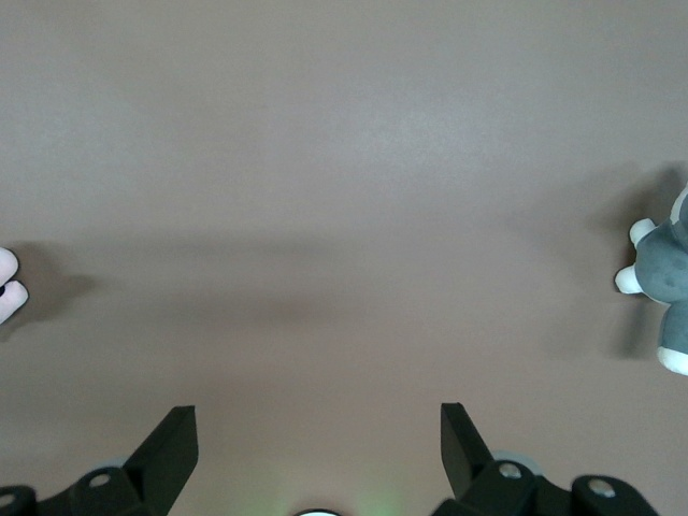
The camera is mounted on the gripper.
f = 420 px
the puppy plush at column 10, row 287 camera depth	597 millimeters.
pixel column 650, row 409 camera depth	646 millimeters.
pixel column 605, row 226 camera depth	595 millimeters.
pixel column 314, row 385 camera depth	646 millimeters.
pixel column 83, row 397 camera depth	655 millimeters.
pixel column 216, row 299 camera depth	623 millimeters.
